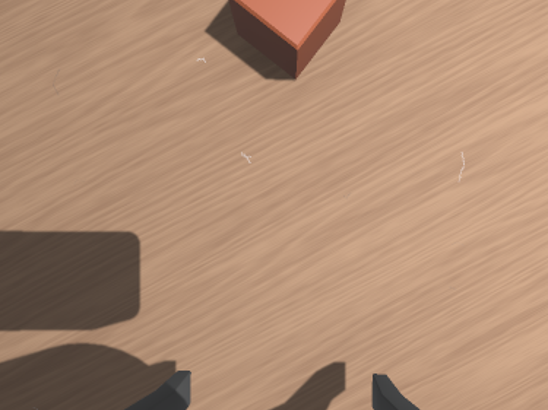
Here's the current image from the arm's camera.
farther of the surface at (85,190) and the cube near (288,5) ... surface at (85,190)
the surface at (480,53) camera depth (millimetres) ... 190
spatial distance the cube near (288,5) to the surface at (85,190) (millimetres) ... 126
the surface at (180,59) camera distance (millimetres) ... 195
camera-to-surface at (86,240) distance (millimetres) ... 193
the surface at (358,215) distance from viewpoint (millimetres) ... 189
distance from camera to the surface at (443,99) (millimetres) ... 190
